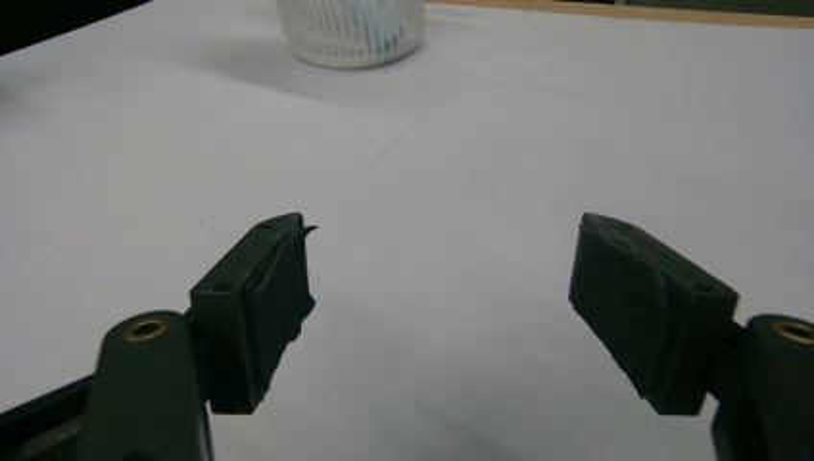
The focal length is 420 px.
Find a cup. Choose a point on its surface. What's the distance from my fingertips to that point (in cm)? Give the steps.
Where the fingertips would meet: pixel (439, 254), depth ≈ 11.2 cm
Cup: pixel (350, 29), depth ≈ 31.1 cm
Forward = object depth - fingertip depth = 31.1 - 11.2 = 19.9 cm
Right of the fingertips ≈ -5.1 cm
Down from the fingertips ≈ -15.7 cm
Total distance = sqrt(forward^2 + right^2 + down^2) = sqrt(19.9^2 + (-5.1)^2 + (-15.7)^2) = 25.9 cm
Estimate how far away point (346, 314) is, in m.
0.171
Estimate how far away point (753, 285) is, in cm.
16.4
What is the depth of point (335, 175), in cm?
24.0
